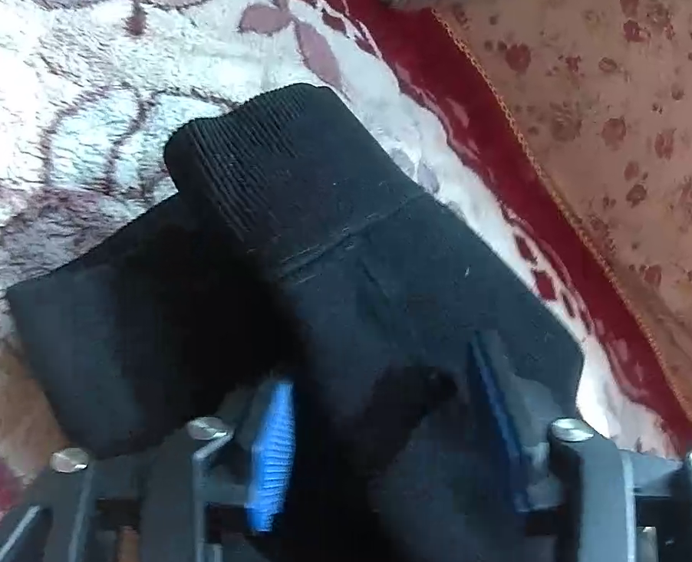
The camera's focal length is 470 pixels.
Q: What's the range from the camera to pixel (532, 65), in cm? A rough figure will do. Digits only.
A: 36
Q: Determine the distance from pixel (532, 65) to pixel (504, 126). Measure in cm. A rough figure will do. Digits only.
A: 6
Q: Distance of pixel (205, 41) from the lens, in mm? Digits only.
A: 190
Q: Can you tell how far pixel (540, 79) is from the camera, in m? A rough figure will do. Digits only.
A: 0.36
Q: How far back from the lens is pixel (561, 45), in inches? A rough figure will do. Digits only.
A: 14
